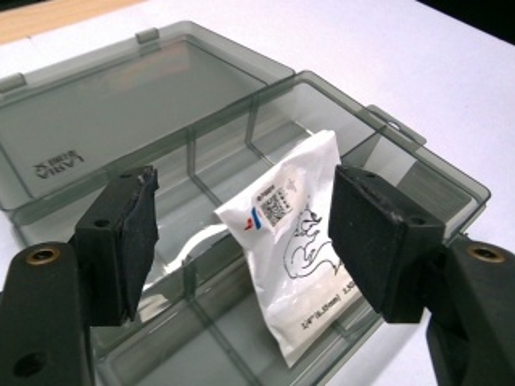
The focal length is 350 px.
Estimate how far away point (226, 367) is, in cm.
15.6
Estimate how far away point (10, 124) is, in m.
0.224
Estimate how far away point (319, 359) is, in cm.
16.1
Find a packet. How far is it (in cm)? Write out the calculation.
Position in the image: (292, 242)
Opposite edges: (272, 167), (340, 315)
Span in pixels = √((340 − 272)² + (315 − 167)²) = 163 px
True span ≈ 7.9 cm
Distance = focal length × true span / span in pixels = 350 × 7.9 / 163 = 17.0 cm
